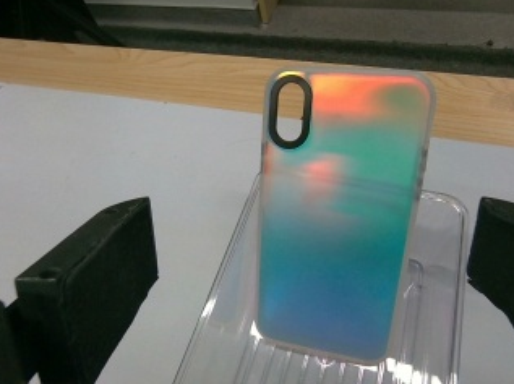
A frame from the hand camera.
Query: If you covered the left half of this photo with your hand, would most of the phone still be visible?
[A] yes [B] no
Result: A
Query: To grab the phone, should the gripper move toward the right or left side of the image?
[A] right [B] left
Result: A
